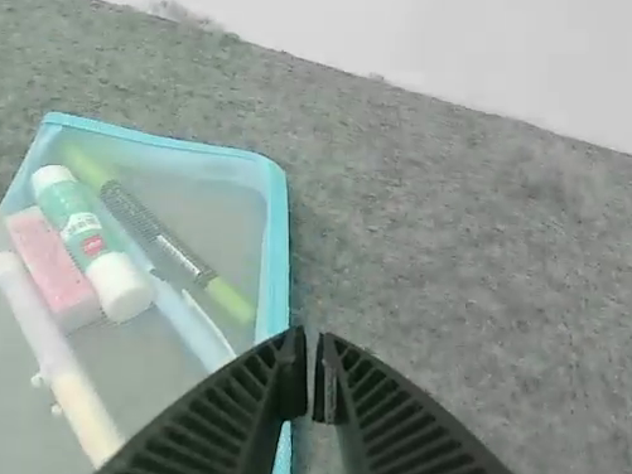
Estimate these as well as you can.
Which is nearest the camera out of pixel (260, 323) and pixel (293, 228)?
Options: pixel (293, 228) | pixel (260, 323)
pixel (260, 323)
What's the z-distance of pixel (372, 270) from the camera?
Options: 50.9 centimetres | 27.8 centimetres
27.8 centimetres
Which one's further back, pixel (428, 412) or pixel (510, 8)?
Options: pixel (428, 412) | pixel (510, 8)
pixel (510, 8)
